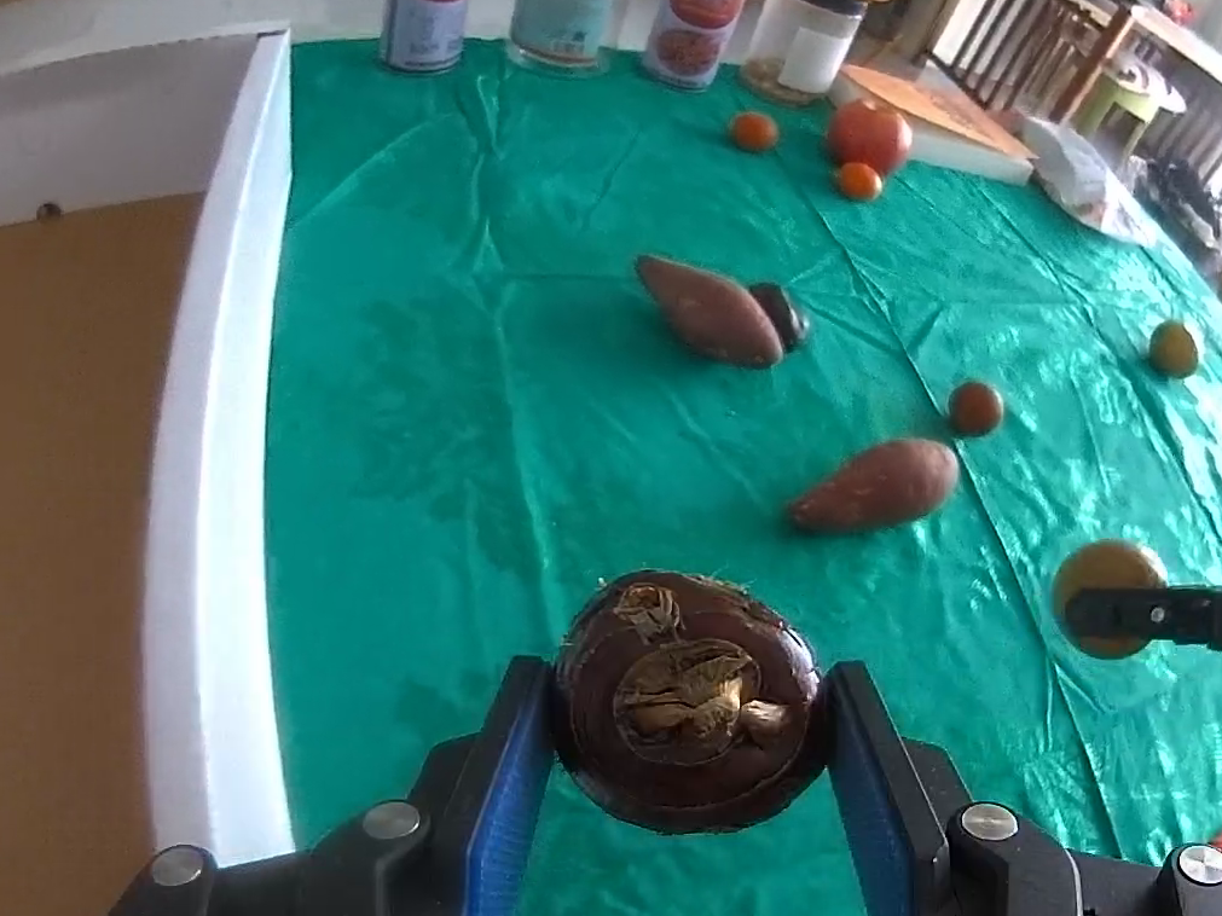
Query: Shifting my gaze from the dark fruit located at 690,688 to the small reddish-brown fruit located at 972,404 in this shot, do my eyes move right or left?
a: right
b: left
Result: a
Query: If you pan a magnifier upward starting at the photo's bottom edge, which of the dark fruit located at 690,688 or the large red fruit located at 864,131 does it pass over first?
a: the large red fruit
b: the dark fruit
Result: b
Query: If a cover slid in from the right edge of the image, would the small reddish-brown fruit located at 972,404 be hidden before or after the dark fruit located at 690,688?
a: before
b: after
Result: a
